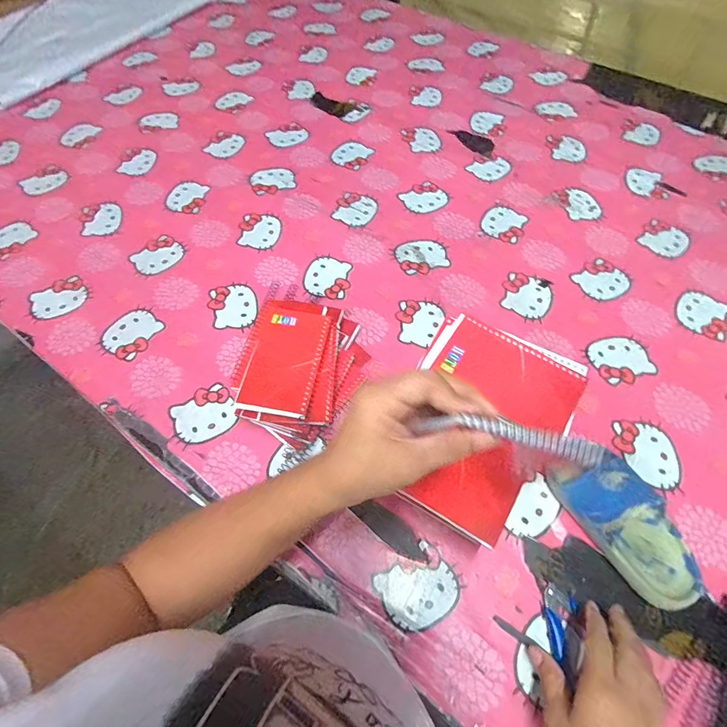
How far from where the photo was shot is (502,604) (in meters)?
0.410

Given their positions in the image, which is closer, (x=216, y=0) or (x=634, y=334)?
(x=634, y=334)

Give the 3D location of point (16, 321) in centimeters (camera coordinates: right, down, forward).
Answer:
(-50.5, -6.1, 59.3)

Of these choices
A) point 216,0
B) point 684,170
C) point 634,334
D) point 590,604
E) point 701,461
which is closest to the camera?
point 590,604

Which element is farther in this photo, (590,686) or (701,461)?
(701,461)

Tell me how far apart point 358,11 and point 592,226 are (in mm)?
929

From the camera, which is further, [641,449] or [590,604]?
[641,449]

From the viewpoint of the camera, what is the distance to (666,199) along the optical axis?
0.709 metres

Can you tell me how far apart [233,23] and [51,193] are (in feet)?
2.296

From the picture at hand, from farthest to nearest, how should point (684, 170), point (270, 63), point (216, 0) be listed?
1. point (216, 0)
2. point (270, 63)
3. point (684, 170)

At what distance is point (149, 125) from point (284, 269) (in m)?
0.511

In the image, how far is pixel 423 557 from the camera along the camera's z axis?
431 millimetres

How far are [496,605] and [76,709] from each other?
0.365 meters

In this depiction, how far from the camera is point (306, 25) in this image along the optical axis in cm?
105.0

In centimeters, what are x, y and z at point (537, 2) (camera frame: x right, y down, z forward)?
(72.4, -150.1, 169.1)

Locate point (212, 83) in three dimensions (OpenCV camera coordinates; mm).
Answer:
(-347, -644, 936)

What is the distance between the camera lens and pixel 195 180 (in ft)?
2.453

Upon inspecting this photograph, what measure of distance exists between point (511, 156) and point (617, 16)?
1119 mm

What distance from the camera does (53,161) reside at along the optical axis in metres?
0.782

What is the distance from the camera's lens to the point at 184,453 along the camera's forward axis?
48.9cm

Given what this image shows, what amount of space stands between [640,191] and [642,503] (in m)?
0.588

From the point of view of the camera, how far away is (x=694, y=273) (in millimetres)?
623

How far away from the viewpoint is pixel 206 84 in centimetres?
93.4
